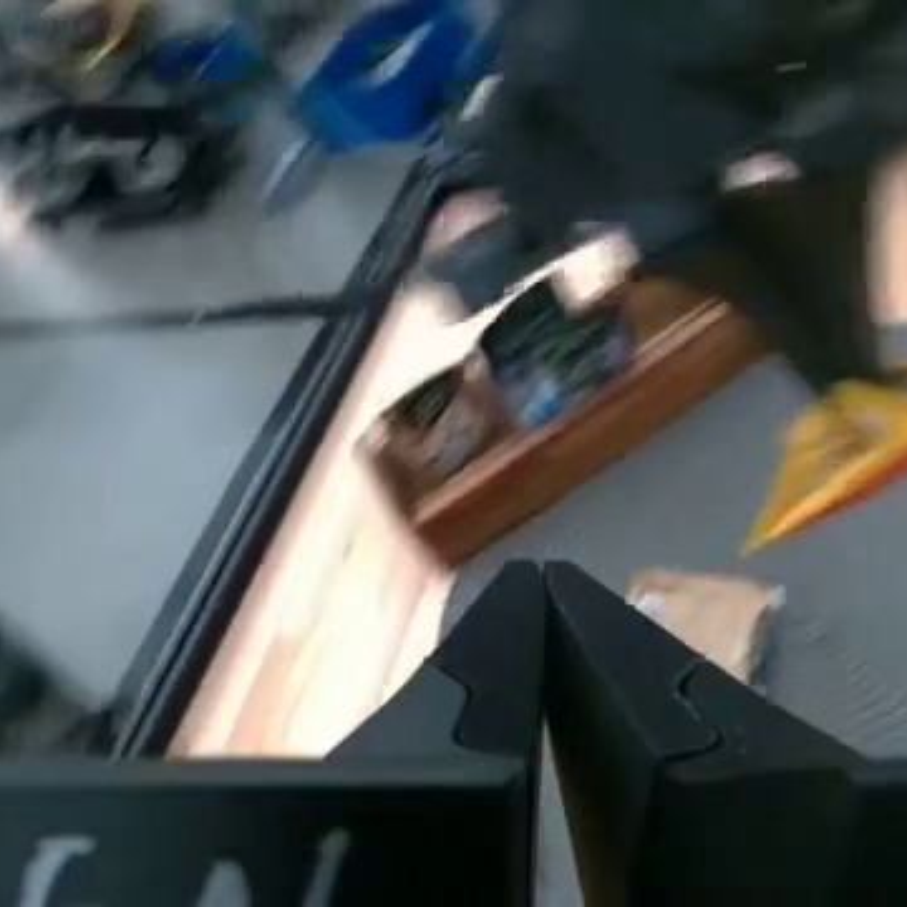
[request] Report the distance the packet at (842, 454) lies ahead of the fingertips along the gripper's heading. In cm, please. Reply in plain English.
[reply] Only counting the approach direction, the packet at (842, 454) is forward of the fingertip plane by 8.5 cm.
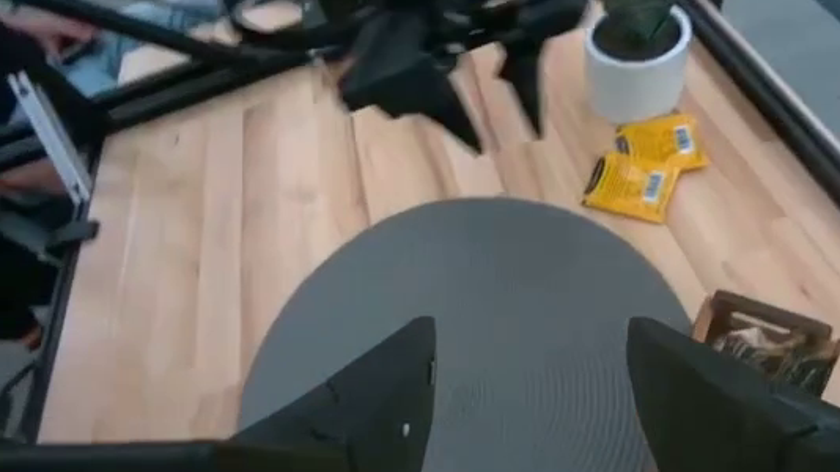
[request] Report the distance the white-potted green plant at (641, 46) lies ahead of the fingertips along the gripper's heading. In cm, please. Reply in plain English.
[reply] Only counting the approach direction, the white-potted green plant at (641, 46) is forward of the fingertip plane by 39.7 cm.
